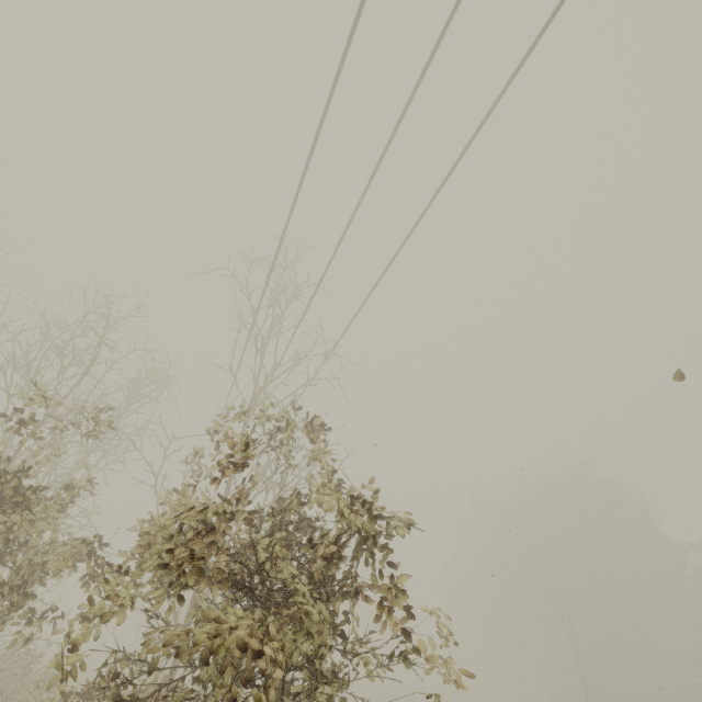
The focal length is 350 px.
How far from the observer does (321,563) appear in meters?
3.15

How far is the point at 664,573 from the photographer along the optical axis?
2414 centimetres

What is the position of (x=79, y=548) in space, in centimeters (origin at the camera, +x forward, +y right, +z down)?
(470, -363, 265)

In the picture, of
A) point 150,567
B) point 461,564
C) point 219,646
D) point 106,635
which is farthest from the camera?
point 106,635

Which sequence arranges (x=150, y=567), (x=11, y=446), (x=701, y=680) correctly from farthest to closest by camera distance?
(x=701, y=680) > (x=11, y=446) > (x=150, y=567)

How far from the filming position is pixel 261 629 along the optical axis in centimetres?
230

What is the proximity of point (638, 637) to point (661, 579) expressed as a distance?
4.16 metres

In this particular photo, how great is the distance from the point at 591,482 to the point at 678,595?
8.11m

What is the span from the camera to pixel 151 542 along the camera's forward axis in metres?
3.44

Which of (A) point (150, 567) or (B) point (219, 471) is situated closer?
(B) point (219, 471)

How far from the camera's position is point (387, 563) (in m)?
2.82

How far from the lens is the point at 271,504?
7.98 meters

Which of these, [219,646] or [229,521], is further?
[229,521]

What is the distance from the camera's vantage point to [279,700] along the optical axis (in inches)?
107

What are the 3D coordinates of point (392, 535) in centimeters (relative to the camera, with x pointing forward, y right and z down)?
(305, 36, 160)

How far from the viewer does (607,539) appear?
21922 millimetres

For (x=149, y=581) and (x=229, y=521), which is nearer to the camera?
(x=229, y=521)

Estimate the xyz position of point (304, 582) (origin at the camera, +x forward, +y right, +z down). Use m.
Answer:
(2.50, -0.33, 1.65)

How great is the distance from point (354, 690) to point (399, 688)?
402 cm

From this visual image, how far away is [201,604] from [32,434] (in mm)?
3160
